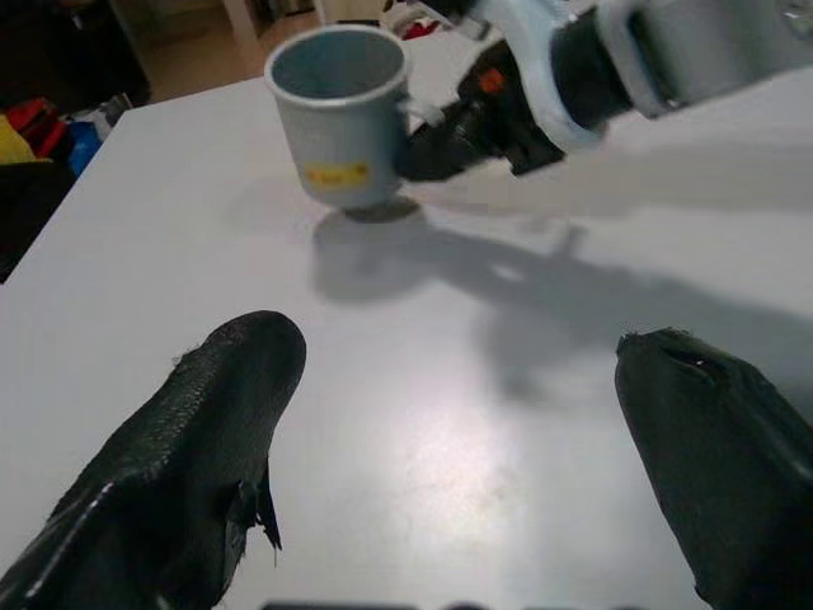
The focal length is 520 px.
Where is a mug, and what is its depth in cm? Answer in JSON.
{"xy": [337, 116], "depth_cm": 27.6}
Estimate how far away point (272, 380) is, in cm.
8.8
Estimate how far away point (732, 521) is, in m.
0.07
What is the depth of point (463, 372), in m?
0.25
